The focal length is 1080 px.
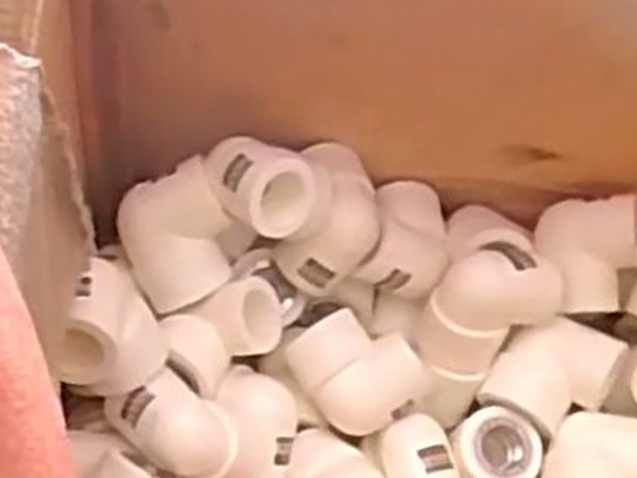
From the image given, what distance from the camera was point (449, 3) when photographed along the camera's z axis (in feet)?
1.381

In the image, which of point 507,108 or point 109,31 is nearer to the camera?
point 109,31

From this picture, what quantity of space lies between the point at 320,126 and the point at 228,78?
52 mm

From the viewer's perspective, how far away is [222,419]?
455mm

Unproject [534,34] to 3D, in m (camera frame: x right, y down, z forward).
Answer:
(0.084, -0.080, 0.439)

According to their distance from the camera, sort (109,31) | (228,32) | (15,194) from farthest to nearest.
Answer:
(228,32)
(109,31)
(15,194)

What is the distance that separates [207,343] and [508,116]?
166mm

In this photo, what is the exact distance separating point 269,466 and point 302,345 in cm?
5.7

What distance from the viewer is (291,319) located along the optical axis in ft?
1.711

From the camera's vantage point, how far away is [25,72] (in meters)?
0.321

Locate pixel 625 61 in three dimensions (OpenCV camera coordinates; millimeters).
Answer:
(123, -71, 453)

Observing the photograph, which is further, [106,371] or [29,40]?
[106,371]

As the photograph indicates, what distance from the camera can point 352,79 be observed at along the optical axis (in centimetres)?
46.8

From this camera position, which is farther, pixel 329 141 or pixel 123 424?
pixel 329 141

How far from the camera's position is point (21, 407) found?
237mm

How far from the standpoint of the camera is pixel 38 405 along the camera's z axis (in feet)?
0.795

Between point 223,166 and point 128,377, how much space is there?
10.0 centimetres

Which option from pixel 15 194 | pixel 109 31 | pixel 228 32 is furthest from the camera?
pixel 228 32

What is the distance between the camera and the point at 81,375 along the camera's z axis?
1.370 ft

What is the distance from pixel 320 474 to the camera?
0.481 meters

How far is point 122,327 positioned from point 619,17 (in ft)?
0.744

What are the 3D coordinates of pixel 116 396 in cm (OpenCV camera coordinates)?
(-8.4, 6.5, 44.0)
